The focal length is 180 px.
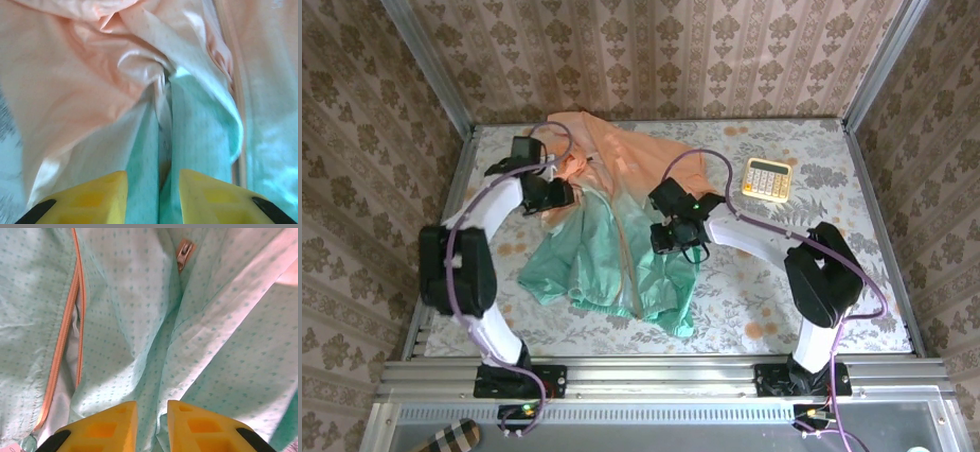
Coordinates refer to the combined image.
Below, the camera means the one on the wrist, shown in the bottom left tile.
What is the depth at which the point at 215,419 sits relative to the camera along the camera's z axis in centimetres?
6.9

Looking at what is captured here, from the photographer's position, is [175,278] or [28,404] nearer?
[175,278]

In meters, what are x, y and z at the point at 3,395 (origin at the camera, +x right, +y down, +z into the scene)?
(-0.129, 0.049, 0.157)

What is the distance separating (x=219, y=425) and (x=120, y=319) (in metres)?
0.083

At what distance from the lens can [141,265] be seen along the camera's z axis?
0.106 meters

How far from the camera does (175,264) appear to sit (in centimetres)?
11.7

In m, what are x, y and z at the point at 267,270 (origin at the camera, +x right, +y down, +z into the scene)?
(0.055, -0.032, 0.084)

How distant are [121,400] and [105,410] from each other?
0.192ft

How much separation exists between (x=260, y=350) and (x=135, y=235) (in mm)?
96

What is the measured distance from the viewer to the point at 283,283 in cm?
10.1

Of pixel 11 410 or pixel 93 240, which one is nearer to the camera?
pixel 93 240

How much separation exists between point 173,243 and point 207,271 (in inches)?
1.32

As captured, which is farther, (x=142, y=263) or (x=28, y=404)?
(x=28, y=404)

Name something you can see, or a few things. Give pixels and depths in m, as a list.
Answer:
- orange zipper (59, 358): 0.165 m

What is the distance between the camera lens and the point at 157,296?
11.3cm

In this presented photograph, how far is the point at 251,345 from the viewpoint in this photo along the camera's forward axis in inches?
4.19

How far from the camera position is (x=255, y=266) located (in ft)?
0.290

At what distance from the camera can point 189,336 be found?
109mm
